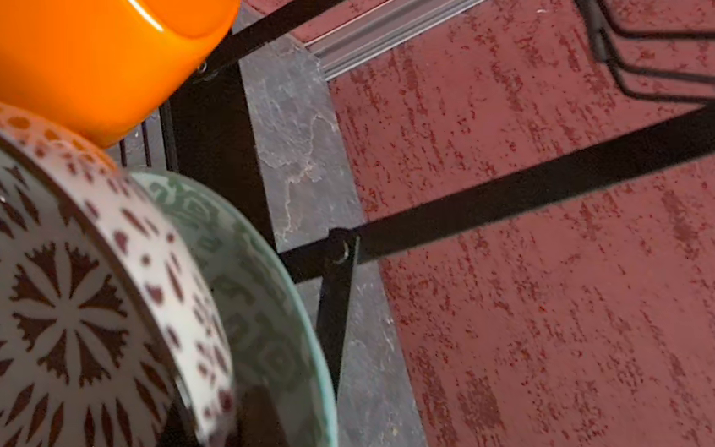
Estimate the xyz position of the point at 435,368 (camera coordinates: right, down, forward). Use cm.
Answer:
(6.0, 11.6, 58.4)

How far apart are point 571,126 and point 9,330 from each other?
510 millimetres

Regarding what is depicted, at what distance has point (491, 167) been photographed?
0.574 meters

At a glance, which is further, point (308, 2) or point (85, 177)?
point (308, 2)

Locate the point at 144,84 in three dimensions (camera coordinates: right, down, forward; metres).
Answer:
(-0.067, -0.040, 0.169)

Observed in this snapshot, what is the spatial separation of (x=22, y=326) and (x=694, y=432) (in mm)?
503

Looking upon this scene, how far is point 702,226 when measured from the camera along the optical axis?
516 millimetres

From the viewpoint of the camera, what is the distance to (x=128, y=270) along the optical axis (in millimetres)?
71

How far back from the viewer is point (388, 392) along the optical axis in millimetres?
472

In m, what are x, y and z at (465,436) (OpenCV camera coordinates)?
(0.081, 0.163, 0.572)

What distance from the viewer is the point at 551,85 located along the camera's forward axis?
21.97 inches

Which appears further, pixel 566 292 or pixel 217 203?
pixel 566 292

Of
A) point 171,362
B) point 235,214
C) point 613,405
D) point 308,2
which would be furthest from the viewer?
point 613,405

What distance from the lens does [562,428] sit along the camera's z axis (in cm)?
54.5

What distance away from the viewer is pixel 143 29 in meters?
0.150

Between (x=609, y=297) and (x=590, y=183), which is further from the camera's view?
(x=609, y=297)

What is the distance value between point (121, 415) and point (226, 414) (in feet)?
0.190

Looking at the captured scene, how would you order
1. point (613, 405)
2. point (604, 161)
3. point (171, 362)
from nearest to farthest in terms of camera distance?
point (171, 362) → point (604, 161) → point (613, 405)

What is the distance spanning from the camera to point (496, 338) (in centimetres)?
56.6

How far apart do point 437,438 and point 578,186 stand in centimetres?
42.8

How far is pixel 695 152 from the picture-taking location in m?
0.183

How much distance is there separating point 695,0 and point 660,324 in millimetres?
243

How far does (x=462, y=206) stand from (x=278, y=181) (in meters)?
0.227
